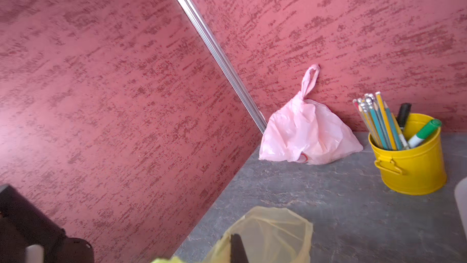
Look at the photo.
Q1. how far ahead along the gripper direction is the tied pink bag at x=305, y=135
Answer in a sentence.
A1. The along-axis distance from the fingertips to the tied pink bag at x=305, y=135 works out to 35.0 cm.

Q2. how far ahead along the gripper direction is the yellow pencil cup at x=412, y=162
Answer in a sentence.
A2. The along-axis distance from the fingertips to the yellow pencil cup at x=412, y=162 works out to 19.5 cm.

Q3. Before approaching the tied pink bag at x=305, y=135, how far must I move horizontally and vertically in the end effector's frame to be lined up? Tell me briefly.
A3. Move 20.2 cm to the right and 8.5 cm down.

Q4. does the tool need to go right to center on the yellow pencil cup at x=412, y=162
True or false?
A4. true

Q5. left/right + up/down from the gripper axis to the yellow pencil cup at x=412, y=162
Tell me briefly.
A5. Shift 31.7 cm to the right and 6.5 cm down.

